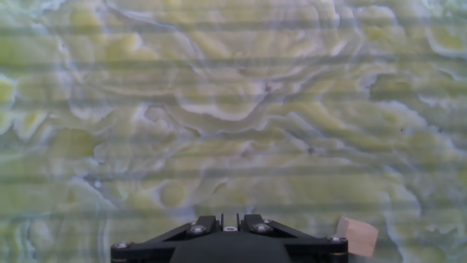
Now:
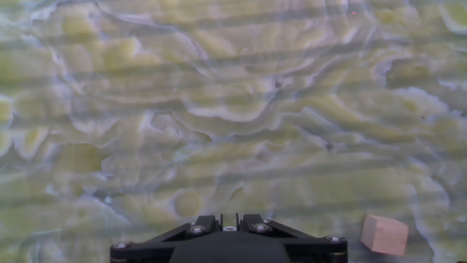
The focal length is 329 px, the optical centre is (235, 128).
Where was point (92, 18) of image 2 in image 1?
[98, 12]
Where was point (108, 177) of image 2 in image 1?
[99, 163]
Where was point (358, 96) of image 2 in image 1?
[342, 105]
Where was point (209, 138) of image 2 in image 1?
[198, 133]
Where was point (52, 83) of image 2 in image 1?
[54, 70]
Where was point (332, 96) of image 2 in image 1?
[317, 103]
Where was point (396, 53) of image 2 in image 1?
[380, 68]
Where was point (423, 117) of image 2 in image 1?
[402, 129]
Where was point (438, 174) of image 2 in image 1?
[412, 185]
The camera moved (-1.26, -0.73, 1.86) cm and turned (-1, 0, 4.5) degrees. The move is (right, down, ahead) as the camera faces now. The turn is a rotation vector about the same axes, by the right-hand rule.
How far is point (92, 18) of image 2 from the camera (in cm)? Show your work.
Match in image 1: (98, 12)
Lens distortion: small
With the camera's turn undone = (98, 12) rotated by (1, 0, -4.5) degrees = (88, 17)
Shift in x = 88 - 92 = -4 px, too small to triangulate
Depth ≈ 33.4 cm
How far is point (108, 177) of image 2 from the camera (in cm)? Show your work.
Match in image 1: (99, 163)
Lens distortion: small
With the camera's turn undone = (99, 163) rotated by (1, 0, -4.5) degrees = (102, 168)
Shift in y = 168 - 177 = -9 px, too small to triangulate
Depth ≈ 33.1 cm
